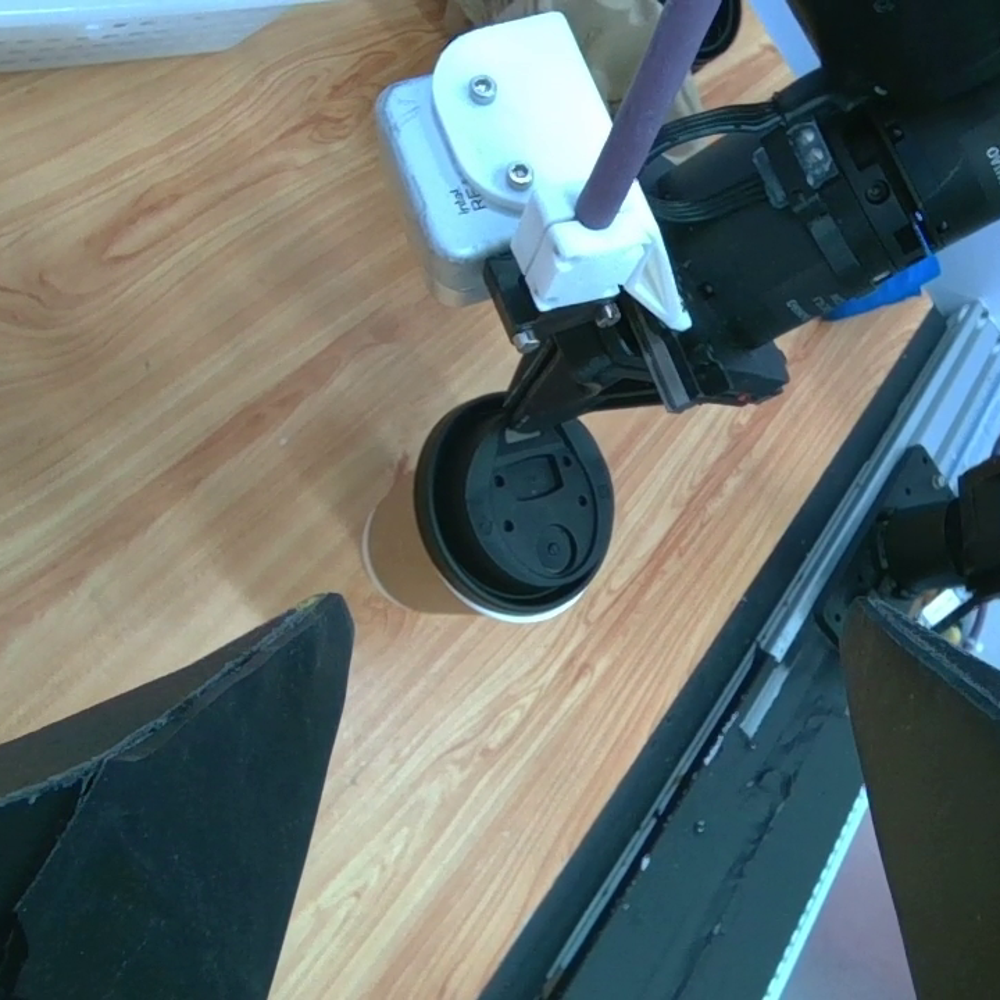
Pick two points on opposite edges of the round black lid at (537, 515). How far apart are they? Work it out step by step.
True size ≈ 8.1 cm
Endpoints: (416, 473), (608, 541)
Apparent size = √((608 - 416)² + (541 - 473)²) = 204 px
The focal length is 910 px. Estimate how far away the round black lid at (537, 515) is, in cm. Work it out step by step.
Depth = focal length · true size / apparent size = 910 · 8.1 / 204 = 36.1 cm
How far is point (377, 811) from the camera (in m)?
0.409
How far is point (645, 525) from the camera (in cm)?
53.9
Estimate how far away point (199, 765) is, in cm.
9.3
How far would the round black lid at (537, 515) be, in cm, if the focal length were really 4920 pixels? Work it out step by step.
Depth = focal length · true size / apparent size = 4920 · 8.1 / 204 = 195.4 cm
